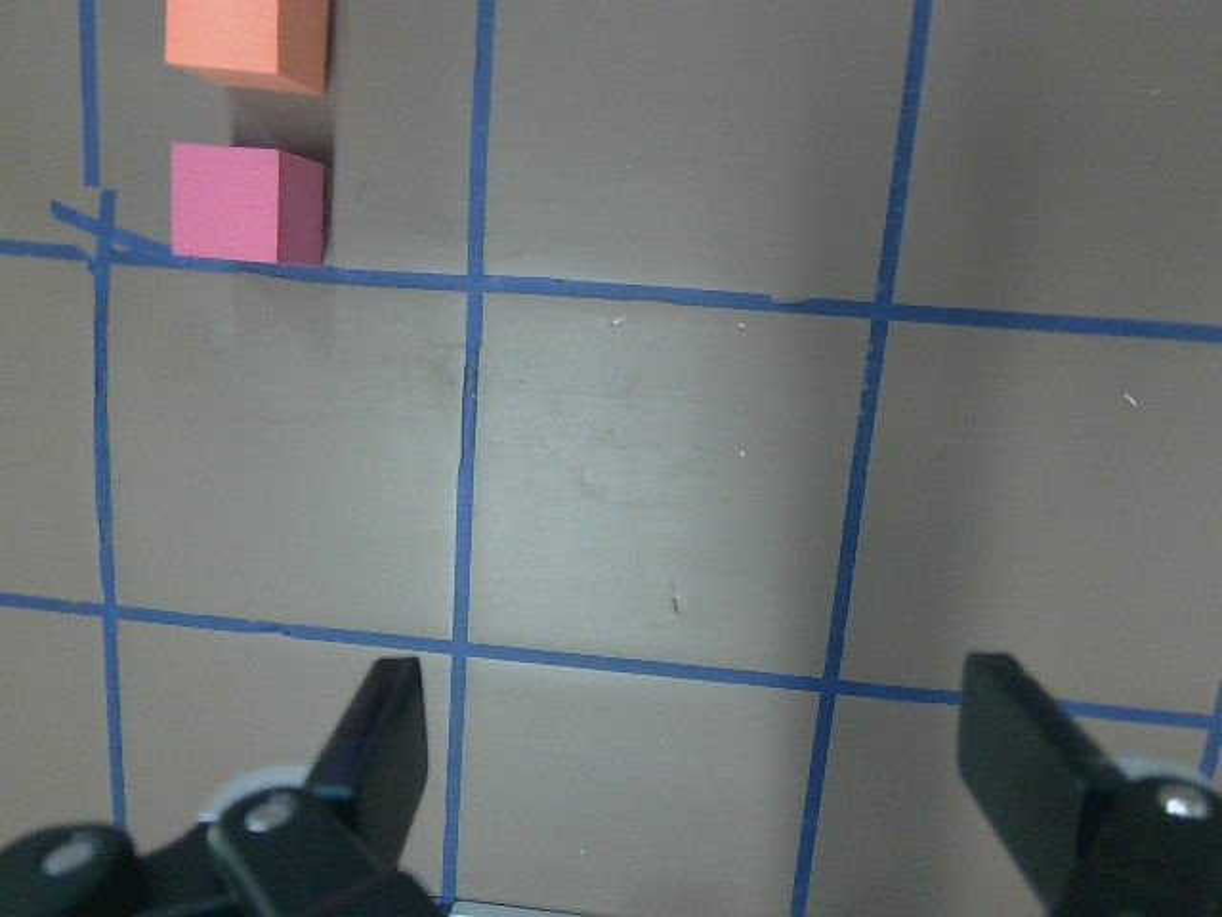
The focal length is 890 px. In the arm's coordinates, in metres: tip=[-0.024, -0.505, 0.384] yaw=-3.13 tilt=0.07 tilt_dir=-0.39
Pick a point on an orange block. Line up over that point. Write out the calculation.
Orange block: pixel (235, 42)
Spot straight below the gripper: (702, 404)
Error right in the image: about -0.241 m
Error up in the image: about 0.198 m
Image right, in the arm's axes = (cos(yaw), sin(yaw)) = (cos(-3.13), sin(-3.13)) = (-1.000, -0.012)
Image up, in the arm's axes = (-sin(yaw), cos(yaw)) = (0.012, -1.000)
Move = error right * image right + error up * image up = -0.241 * (-1.000, -0.012) + 0.198 * (0.012, -1.000) = (0.243, -0.195) m
Target = tip + move = (-0.024, -0.505) + (0.243, -0.195) = (0.219, -0.700) m
Distance to move = sqrt(0.243^2 + (-0.195)^2) = 0.312 m
Lined up before the move (within 0.02 m)? 0.312 >= 0.02, so no
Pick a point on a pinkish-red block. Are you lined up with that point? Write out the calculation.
Pinkish-red block: pixel (243, 205)
Spot straight below the gripper: (702, 404)
Error right in the image: about -0.246 m
Error up in the image: about 0.117 m
Image right, in the arm's axes = (cos(yaw), sin(yaw)) = (cos(-3.13), sin(-3.13)) = (-1.000, -0.012)
Image up, in the arm's axes = (-sin(yaw), cos(yaw)) = (0.012, -1.000)
Move = error right * image right + error up * image up = -0.246 * (-1.000, -0.012) + 0.117 * (0.012, -1.000) = (0.247, -0.114) m
Target = tip + move = (-0.024, -0.505) + (0.247, -0.114) = (0.223, -0.619) m
Distance to move = sqrt(0.247^2 + (-0.114)^2) = 0.272 m
Lined up (within 0.02 m)? 0.272 >= 0.02, so no
